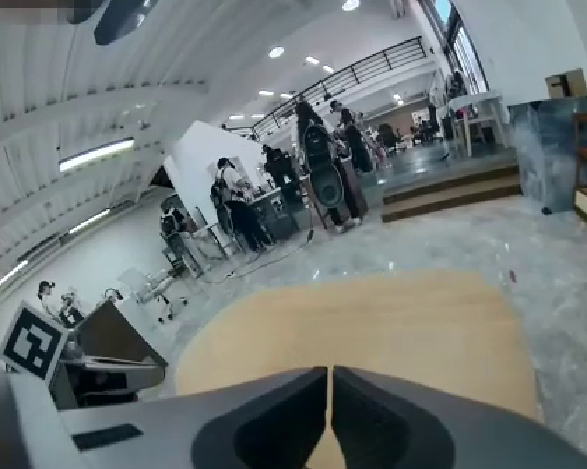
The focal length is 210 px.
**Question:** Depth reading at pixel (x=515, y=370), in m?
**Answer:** 0.16m

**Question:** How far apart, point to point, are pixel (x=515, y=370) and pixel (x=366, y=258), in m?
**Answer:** 1.46m

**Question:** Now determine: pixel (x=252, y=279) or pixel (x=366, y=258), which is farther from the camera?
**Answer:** Pixel (x=252, y=279)

